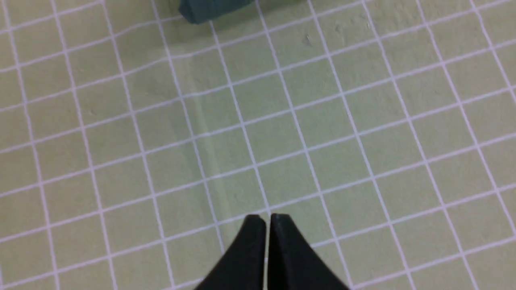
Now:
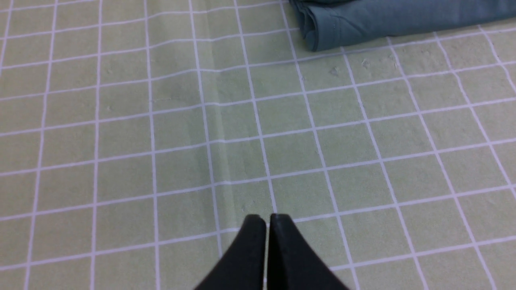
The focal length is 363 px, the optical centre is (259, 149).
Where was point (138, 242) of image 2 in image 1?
[147, 239]
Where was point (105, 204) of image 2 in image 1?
[110, 210]
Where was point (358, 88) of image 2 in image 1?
[331, 57]
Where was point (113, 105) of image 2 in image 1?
[93, 108]
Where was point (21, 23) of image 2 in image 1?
out of view
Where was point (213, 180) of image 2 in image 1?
[204, 175]
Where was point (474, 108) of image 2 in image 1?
[446, 65]
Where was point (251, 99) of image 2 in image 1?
[228, 84]
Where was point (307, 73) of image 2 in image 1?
[280, 47]
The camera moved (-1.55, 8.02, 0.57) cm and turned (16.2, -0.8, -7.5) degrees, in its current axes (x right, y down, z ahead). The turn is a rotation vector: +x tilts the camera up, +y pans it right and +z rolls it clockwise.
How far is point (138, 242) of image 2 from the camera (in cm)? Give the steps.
In image 1: (147, 239)
Lens distortion: small
Without the rotation = (147, 239) rotated by (-16.2, 0.8, 7.5) degrees = (121, 341)
Shift in y = 341 − 242 = 99 px
Pixels from centre = 341 − 149 = 192 px
Depth = (focal length × move down − pixels from centre × move ahead) ÷ shift = (363 × 8.02 − 192 × 0.57) ÷ 99 = (2911.26 − 109.44) ÷ 99 = 2801.82 ÷ 99 = 28.3 cm
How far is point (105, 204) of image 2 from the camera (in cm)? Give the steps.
In image 1: (110, 210)
Lens distortion: small
Without the rotation = (110, 210) rotated by (-16.2, 0.8, 7.5) degrees = (89, 301)
Shift in y = 301 − 204 = 97 px
Pixels from centre = 301 − 149 = 152 px
Depth = (focal length × move down − pixels from centre × move ahead) ÷ shift = (363 × 8.02 − 152 × 0.57) ÷ 97 = (2911.26 − 86.64) ÷ 97 = 2824.62 ÷ 97 = 29.1 cm
